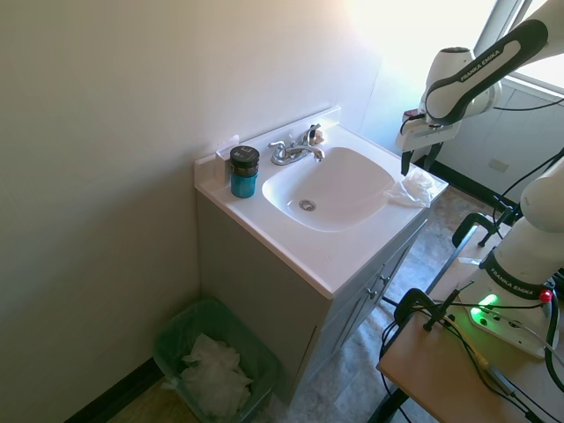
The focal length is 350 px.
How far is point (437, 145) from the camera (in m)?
0.987
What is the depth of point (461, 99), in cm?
71.3
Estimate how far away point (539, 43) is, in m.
0.590
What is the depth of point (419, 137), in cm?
92.4
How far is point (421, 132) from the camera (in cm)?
91.8
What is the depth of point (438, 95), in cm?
74.4
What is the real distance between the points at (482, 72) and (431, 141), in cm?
29.4
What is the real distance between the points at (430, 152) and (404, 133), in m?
0.167
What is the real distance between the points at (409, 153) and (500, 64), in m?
0.339
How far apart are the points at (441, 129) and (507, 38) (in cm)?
33.6
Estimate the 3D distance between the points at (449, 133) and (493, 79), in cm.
31.3
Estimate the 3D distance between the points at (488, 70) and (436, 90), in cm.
10.7
